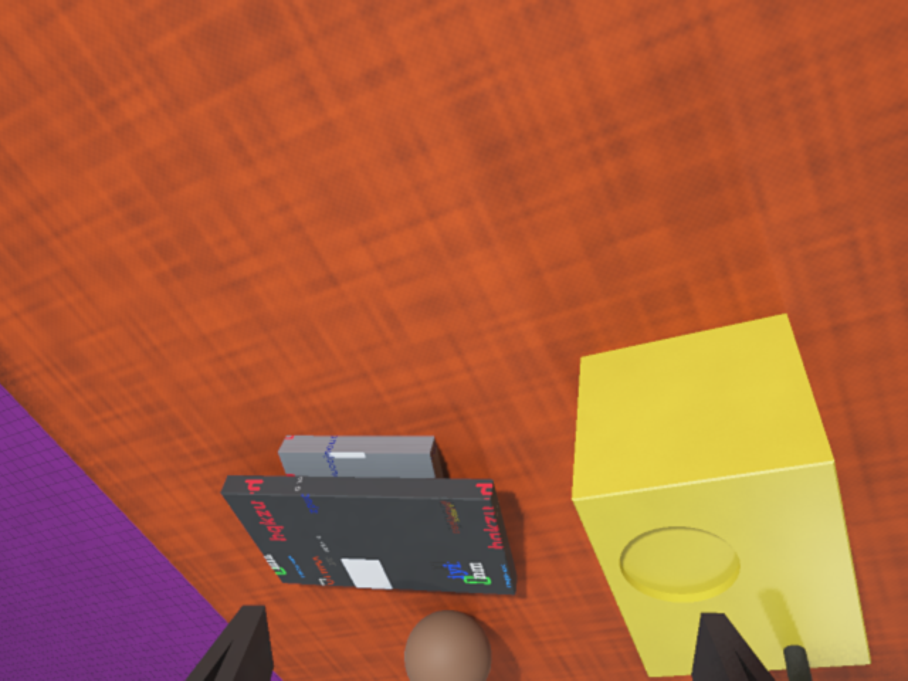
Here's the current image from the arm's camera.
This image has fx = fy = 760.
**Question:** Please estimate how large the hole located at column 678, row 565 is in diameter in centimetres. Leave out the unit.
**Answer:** 3.6

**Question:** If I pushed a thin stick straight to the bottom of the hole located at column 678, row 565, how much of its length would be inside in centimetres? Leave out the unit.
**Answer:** 0.3

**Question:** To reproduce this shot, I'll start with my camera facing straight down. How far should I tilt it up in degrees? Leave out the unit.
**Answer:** 37

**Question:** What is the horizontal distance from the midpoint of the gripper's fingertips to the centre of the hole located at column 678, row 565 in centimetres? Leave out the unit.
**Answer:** 10.5

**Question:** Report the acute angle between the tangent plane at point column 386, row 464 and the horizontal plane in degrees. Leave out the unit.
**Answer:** 0

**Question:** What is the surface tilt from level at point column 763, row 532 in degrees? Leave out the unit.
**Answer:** 0

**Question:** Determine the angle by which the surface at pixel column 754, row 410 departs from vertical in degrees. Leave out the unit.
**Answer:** 0

